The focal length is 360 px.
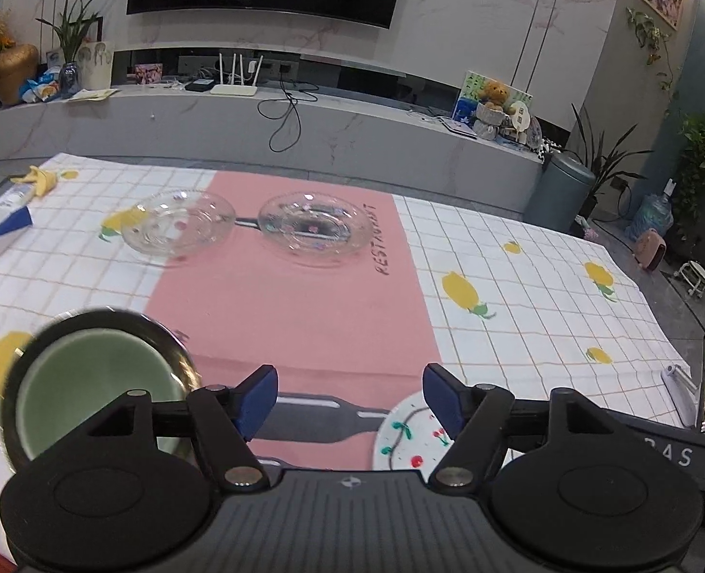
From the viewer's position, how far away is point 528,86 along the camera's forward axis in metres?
1.51

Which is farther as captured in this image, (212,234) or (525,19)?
(525,19)

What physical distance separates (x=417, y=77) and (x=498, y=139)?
0.50m

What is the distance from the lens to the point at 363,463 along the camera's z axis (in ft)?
0.83

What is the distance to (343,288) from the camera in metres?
0.40

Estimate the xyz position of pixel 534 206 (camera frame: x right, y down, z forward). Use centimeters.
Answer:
(90.1, -39.3, 159.0)

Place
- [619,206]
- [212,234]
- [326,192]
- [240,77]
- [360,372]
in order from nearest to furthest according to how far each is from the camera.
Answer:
[360,372] → [212,234] → [326,192] → [240,77] → [619,206]

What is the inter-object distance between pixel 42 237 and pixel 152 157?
1.28 meters

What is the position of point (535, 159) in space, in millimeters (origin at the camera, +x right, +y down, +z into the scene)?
(920, -638, 1561)

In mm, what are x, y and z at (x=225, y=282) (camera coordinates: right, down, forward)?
(-134, -4, 365)

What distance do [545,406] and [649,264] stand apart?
2389mm

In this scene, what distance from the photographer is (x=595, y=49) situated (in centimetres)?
131.0

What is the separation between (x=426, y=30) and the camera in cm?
133.6

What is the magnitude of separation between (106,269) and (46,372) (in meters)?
0.23

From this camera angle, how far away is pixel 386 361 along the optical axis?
332mm

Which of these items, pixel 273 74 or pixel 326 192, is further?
pixel 273 74

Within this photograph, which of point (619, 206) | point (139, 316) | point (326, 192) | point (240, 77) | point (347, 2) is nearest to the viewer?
point (139, 316)

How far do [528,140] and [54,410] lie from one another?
2012 mm

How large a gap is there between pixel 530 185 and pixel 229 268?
1.70 metres

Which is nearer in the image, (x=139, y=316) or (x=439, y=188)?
(x=139, y=316)

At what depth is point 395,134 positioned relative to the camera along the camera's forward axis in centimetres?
144.7

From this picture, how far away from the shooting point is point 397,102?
1597mm

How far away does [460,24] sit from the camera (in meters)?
1.31
